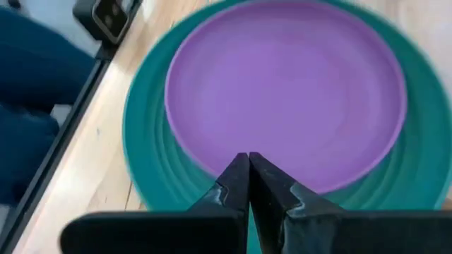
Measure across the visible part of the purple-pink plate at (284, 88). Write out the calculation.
True size ≈ 19.9 cm
Edge pixels: (168, 72), (405, 112)
Size in the image = √((405 − 168)² + (112 − 72)²) = 240 px
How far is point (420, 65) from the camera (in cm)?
18.8
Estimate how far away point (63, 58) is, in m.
0.532
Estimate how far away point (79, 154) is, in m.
0.229
